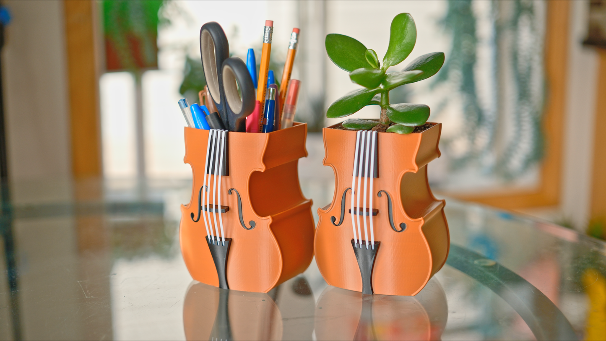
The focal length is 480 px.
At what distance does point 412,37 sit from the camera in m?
0.43

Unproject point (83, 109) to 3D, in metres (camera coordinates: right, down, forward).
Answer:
(-0.79, -0.22, 1.73)

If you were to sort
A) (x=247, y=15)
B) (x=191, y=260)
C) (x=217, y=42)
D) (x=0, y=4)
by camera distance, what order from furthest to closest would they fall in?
(x=247, y=15) → (x=0, y=4) → (x=191, y=260) → (x=217, y=42)

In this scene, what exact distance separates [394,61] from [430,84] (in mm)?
1653

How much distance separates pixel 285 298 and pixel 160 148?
5.25 feet

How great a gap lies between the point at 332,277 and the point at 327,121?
1573 millimetres

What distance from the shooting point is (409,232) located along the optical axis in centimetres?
44

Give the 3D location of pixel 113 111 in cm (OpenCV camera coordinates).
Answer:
(-72, -22, 183)

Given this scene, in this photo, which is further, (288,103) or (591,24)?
(591,24)

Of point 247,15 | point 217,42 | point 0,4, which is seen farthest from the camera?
point 247,15

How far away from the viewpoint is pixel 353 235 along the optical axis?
17.8 inches

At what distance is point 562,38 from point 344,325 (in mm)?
2176

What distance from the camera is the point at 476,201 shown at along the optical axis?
7.11ft

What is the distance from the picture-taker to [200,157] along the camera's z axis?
0.47 m

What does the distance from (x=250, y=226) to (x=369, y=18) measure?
1.72m

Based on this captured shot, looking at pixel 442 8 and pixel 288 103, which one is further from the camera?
pixel 442 8

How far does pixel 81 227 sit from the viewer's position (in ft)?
2.28

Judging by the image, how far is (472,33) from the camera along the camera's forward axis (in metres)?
1.97

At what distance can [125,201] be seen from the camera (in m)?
0.83

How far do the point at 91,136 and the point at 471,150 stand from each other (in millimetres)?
1534

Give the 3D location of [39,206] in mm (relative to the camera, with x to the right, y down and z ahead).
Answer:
(-427, 59, 784)

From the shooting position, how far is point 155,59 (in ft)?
5.87
